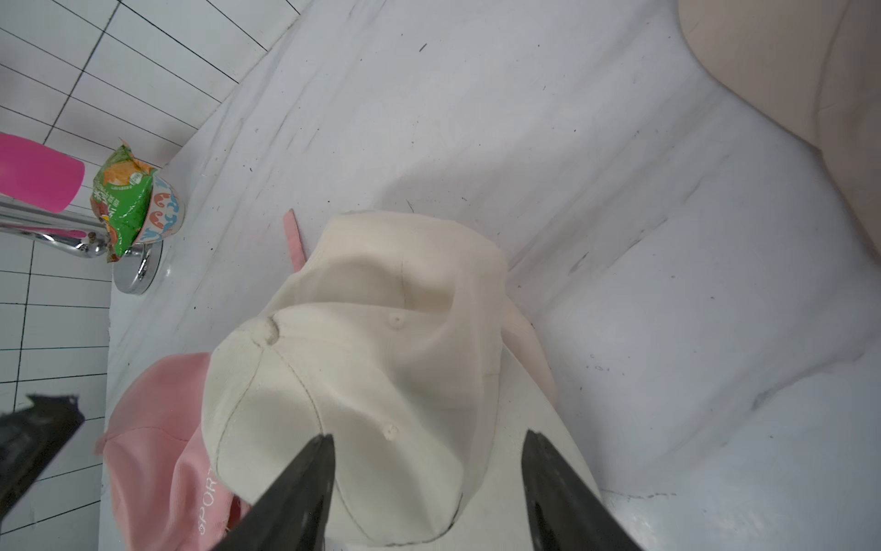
required fingertip move to reach the pink cap near (172, 503): Left 0.180 m, down 0.141 m and forward 0.061 m.
